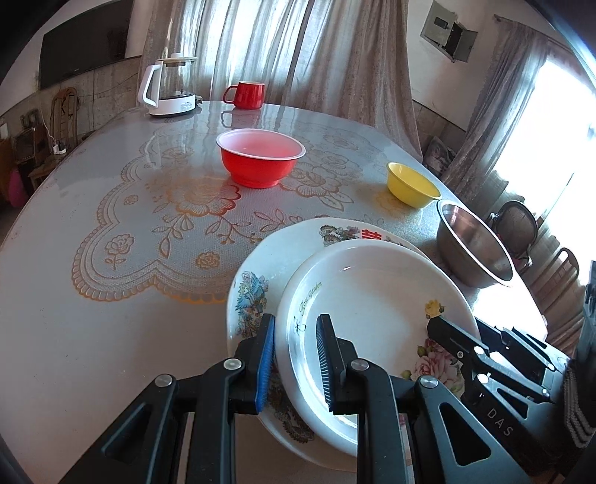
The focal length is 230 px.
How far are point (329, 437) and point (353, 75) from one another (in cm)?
194.1

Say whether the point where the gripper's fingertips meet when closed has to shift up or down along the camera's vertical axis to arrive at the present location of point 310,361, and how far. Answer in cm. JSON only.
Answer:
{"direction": "down", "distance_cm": 2.3}

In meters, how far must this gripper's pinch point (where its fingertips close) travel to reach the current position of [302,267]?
0.03

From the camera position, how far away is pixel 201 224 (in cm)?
21.7

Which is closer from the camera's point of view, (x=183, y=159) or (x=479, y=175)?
(x=183, y=159)

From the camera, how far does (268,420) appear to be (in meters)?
0.09

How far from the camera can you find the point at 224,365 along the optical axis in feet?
0.25

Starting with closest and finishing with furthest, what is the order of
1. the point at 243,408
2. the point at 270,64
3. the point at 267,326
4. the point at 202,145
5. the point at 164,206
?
1. the point at 243,408
2. the point at 267,326
3. the point at 164,206
4. the point at 202,145
5. the point at 270,64

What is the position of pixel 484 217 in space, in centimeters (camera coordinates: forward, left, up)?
(172.1, -191.8, 43.0)

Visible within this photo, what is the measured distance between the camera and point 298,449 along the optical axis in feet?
0.26

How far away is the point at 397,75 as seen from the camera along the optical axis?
128.1cm

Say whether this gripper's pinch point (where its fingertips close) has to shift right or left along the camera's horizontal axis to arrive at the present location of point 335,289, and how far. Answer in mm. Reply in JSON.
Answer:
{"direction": "right", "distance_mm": 27}

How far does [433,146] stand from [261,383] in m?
2.91

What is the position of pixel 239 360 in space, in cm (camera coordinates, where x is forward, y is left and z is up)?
(7.9, 2.1, -3.8)

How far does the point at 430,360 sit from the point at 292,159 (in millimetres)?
242

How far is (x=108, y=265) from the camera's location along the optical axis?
156mm

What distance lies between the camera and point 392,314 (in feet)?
0.53

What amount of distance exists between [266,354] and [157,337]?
9.9cm

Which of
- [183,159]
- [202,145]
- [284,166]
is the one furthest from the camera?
[202,145]

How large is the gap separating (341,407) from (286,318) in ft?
0.18

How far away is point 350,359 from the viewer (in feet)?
0.27

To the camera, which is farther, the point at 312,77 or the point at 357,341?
the point at 312,77

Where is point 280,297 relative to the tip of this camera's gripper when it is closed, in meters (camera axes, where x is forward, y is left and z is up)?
(0.015, 0.010, 0.011)

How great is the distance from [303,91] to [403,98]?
86.2 centimetres

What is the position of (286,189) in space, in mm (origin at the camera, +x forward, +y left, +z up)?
(294, 13, 93)

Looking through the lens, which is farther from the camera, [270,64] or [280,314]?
[270,64]

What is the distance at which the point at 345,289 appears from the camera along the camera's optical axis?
0.16m
